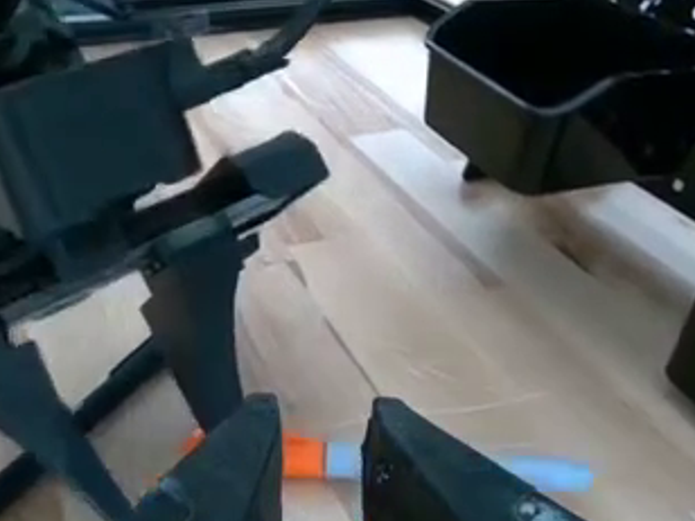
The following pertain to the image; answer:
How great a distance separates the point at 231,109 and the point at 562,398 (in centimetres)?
31.5

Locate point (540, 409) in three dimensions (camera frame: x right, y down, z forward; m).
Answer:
(0.074, 0.058, 0.293)

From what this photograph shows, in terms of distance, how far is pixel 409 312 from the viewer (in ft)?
1.108

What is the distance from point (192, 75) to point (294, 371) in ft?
0.474

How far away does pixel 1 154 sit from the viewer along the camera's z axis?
0.163 m

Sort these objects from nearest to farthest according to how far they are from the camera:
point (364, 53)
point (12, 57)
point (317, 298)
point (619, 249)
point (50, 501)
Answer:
point (12, 57) < point (50, 501) < point (317, 298) < point (619, 249) < point (364, 53)

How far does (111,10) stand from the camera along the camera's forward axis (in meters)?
0.617

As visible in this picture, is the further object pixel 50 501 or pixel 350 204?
pixel 350 204

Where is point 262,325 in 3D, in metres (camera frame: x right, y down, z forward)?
(-0.037, 0.029, 0.318)

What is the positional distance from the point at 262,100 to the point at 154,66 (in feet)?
1.185

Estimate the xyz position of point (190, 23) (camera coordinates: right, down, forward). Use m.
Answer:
(-0.135, -0.201, 0.624)

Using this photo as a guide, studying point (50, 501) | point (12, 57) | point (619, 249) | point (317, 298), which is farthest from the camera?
point (619, 249)

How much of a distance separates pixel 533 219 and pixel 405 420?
0.340m

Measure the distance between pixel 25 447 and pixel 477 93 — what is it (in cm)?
23.4

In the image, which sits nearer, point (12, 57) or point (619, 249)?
point (12, 57)

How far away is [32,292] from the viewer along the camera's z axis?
205mm

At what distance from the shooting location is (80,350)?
0.292 meters

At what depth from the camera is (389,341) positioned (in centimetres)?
31.8

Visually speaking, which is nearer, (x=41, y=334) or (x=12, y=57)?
(x=12, y=57)

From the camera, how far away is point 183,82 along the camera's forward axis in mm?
184

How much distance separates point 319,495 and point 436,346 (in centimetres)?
9.7

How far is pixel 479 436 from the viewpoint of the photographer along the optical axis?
27.7 cm

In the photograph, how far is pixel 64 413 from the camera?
8.19 inches
